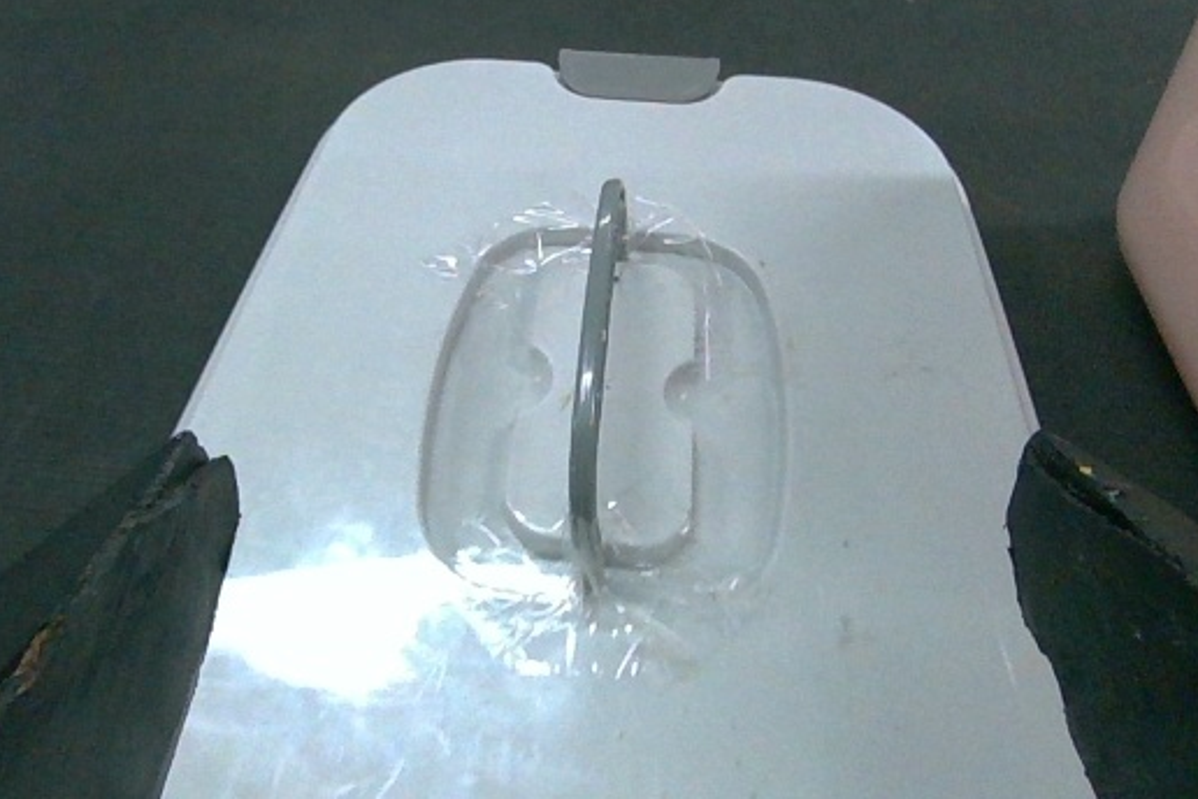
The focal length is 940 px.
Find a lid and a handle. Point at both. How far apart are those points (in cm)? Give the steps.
Lid: pixel (862, 384), depth ≈ 24.5 cm
Handle: pixel (590, 368), depth ≈ 22.1 cm
Offset across the image ≈ 7.3 cm
Depth offset = 24.5 - 22.1 = 2.4 cm
Straight-line distance = sqrt(offset across the image^2 + depth offset^2) = sqrt(7.3^2 + 2.4^2) = 7.7 cm
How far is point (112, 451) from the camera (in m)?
0.28
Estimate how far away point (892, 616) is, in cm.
20.1
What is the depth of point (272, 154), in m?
0.39
